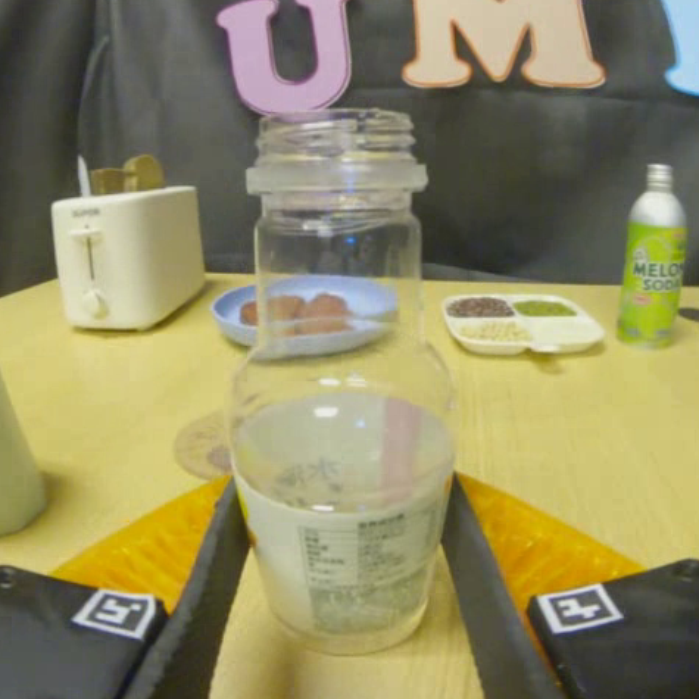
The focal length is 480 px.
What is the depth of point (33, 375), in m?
0.392
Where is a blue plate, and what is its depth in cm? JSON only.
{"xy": [371, 299], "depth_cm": 10.3}
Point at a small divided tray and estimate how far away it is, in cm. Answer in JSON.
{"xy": [495, 331], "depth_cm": 42.3}
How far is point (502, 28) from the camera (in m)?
0.669
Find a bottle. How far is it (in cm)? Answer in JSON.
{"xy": [337, 417], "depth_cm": 10.2}
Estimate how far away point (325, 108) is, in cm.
82.7
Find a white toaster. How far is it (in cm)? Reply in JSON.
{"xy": [128, 240], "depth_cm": 46.8}
